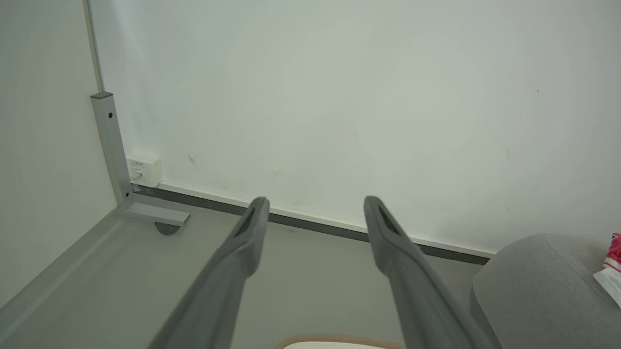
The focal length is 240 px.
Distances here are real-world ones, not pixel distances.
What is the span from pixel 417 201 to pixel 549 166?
380 mm

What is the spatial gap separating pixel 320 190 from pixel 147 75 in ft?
1.871

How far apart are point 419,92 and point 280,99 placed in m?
0.352

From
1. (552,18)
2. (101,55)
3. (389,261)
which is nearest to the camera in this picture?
(389,261)

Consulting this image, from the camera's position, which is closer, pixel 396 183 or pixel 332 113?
pixel 332 113

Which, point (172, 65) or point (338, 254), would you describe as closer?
point (172, 65)

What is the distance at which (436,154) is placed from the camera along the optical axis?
2.179ft

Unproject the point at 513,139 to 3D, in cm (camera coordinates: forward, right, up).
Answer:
(62.5, 55.1, 12.6)

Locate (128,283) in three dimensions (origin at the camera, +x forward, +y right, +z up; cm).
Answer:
(54.6, -43.4, -23.4)

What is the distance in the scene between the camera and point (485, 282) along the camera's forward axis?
584mm

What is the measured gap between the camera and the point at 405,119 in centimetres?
61.9

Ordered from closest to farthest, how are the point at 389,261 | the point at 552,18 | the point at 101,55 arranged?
the point at 389,261
the point at 552,18
the point at 101,55

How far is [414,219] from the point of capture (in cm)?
78.4

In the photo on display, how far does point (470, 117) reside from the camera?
605 mm

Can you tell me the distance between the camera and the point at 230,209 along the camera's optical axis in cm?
80.0

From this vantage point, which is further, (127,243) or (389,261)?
(127,243)

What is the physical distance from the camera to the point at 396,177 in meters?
0.709

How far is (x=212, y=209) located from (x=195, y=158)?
0.188 metres

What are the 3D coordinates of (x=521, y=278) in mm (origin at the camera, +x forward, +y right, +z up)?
(495, 461, -204)

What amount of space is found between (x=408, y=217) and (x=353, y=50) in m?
0.534

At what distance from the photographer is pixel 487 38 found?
51.4 centimetres

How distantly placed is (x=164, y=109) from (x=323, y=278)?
25.75 inches

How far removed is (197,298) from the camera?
0.207ft
